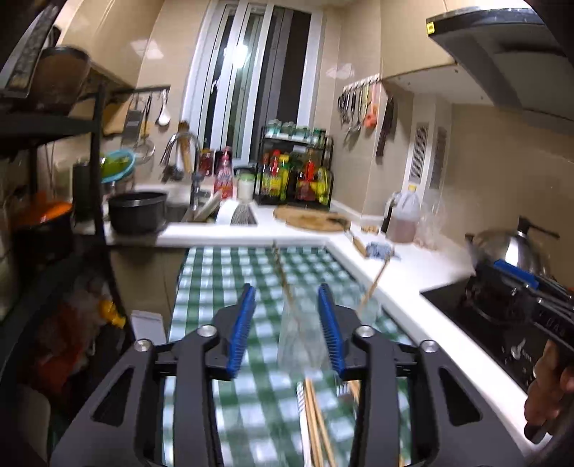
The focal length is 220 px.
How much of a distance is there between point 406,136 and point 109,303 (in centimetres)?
146.9

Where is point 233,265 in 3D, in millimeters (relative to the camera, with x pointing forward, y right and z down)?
(636, -162, 94)

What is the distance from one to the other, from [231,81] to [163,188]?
0.762m

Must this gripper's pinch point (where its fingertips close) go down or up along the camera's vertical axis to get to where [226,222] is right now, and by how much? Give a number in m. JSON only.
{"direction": "up", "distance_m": 0.076}

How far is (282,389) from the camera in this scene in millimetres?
286

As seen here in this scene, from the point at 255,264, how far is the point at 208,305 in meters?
0.228

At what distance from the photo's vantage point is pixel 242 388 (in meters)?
0.275

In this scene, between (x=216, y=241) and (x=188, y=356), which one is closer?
(x=188, y=356)

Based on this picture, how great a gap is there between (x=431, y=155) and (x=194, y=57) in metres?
1.381

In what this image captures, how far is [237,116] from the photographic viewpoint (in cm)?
117.6

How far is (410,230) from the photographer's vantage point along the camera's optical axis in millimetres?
830

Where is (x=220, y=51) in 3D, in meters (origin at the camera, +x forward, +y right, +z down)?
(0.985, -0.423, -1.145)

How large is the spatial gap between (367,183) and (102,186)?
126.5 centimetres

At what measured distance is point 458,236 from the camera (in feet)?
2.572

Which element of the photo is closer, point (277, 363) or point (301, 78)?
point (277, 363)

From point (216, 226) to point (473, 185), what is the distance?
1.089 metres

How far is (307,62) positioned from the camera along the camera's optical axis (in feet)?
3.625

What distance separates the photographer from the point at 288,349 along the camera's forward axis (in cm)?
29.5

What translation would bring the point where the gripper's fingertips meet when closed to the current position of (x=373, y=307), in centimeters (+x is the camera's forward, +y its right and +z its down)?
(16.6, 12.7, 7.4)

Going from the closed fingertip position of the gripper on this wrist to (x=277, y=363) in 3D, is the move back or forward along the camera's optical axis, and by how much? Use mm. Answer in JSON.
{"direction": "forward", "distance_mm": 195}

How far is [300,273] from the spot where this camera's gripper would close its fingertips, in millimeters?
516

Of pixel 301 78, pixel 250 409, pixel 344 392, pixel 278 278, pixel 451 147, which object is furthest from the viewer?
pixel 301 78

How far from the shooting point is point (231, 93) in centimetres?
111.1

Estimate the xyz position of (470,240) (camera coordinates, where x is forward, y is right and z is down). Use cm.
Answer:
(44.7, 49.3, 1.7)

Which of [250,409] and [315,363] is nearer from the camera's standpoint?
[250,409]

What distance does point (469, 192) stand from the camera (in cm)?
71.9

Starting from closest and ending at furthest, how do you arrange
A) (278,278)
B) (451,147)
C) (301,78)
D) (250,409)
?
(250,409), (278,278), (451,147), (301,78)
